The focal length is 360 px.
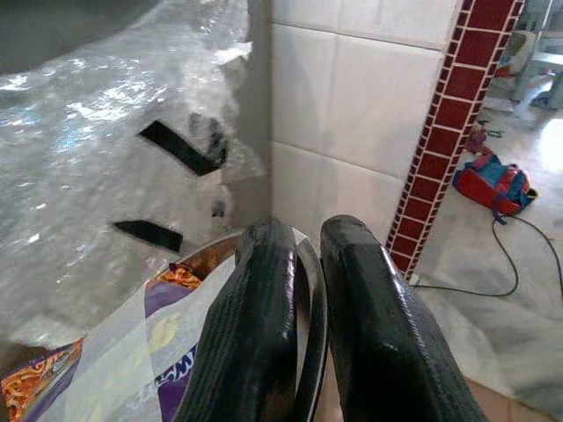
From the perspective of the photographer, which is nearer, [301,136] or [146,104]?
[146,104]

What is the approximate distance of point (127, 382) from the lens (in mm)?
125

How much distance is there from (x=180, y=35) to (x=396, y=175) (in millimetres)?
496

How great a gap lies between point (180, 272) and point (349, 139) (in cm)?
56.1

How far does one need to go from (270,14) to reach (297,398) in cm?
65.7

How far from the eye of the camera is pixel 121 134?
227 mm

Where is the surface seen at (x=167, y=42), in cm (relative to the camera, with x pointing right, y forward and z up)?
(-9.4, 28.7, 13.5)

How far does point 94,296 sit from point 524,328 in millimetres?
1105

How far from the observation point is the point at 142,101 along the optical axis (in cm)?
23.6

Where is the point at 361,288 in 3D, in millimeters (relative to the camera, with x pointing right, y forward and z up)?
(15, 66, -15)

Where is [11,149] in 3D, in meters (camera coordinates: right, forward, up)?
(-0.162, 0.211, 0.035)

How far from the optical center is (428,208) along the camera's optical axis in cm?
68.1

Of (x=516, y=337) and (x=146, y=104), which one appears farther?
(x=516, y=337)

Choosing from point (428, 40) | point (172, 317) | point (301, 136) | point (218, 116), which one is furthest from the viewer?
point (301, 136)

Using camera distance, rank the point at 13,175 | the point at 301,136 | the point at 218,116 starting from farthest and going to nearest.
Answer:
the point at 301,136
the point at 218,116
the point at 13,175

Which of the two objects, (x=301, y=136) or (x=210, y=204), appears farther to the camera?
(x=301, y=136)

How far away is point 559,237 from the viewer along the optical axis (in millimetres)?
1253

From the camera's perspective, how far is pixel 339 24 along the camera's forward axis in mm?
583

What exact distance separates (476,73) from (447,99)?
5.4 cm

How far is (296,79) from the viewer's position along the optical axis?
2.187 feet

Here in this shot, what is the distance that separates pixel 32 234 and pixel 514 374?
1054 millimetres

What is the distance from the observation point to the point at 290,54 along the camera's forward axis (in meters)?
0.646

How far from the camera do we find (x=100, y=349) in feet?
0.504
